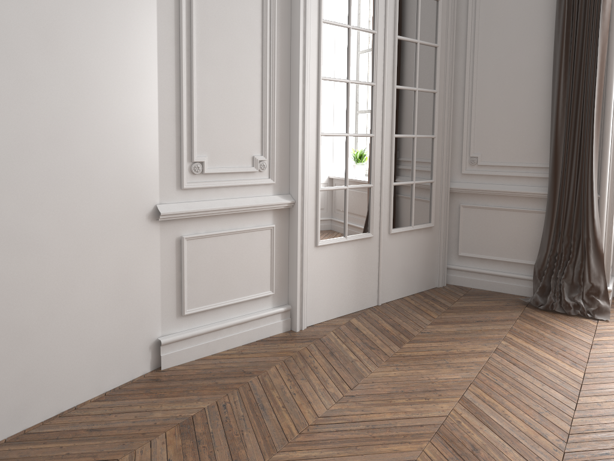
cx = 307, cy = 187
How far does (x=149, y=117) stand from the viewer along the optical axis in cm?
249

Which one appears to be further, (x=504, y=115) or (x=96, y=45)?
(x=504, y=115)

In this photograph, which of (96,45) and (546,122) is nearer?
(96,45)

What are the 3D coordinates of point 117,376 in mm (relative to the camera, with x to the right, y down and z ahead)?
(-868, 867, 2431)

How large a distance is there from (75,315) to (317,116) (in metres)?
1.70

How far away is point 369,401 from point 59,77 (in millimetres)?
1875

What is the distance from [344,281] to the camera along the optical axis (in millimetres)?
3430

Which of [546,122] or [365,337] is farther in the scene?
[546,122]

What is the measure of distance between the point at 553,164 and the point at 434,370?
1842 millimetres

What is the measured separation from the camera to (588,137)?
3569mm

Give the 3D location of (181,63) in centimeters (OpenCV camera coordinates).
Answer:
(-61, -61, 259)

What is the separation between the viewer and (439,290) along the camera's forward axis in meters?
4.05

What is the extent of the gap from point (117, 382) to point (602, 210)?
10.5ft

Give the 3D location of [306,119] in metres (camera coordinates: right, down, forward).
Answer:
(0.00, -0.39, 3.07)

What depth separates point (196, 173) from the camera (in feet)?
8.84

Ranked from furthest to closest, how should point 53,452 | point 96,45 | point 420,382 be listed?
point 420,382, point 96,45, point 53,452

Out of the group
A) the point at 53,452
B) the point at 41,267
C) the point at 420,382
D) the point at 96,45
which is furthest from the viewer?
the point at 420,382

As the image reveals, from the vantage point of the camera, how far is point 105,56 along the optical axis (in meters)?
2.28

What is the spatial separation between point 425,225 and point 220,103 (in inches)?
76.2

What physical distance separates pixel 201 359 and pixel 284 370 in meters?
0.45

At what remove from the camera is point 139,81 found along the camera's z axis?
244 centimetres

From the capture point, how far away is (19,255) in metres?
2.01

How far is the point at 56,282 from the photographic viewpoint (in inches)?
84.4
